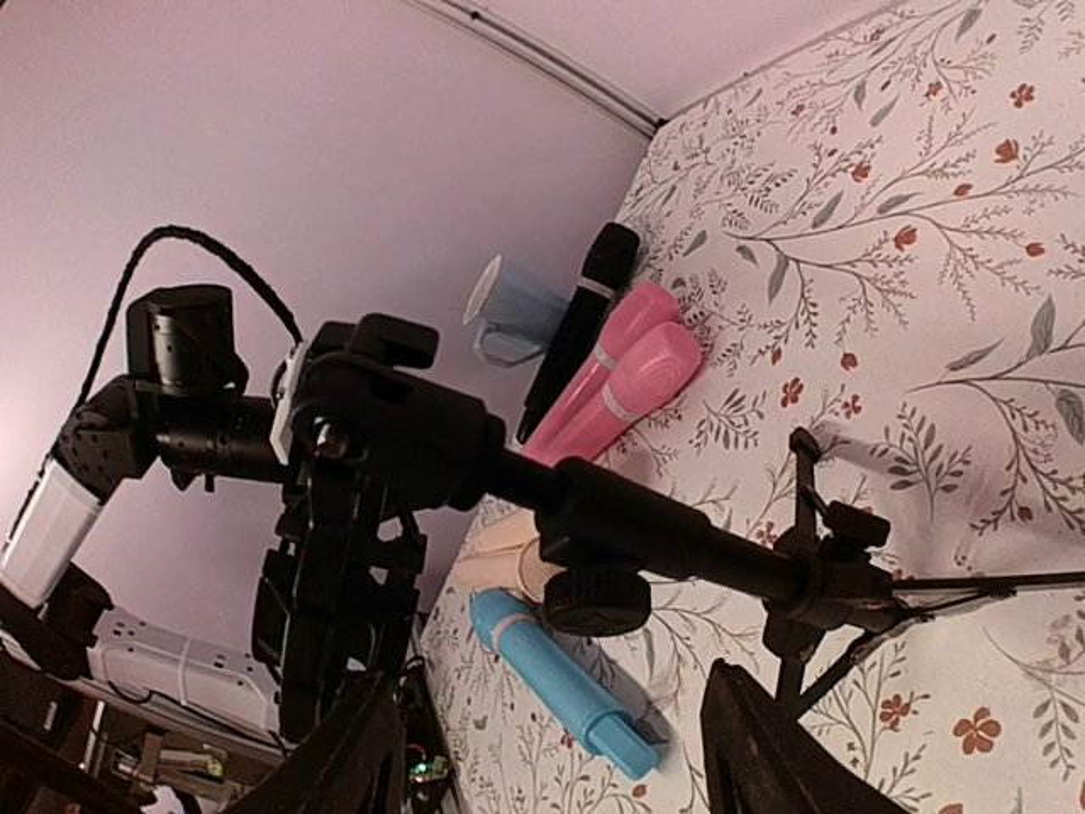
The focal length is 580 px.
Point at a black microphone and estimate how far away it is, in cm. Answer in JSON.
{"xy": [612, 255], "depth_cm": 53.4}
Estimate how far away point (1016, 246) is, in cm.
18.8
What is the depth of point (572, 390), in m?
0.47
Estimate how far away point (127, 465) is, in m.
0.32
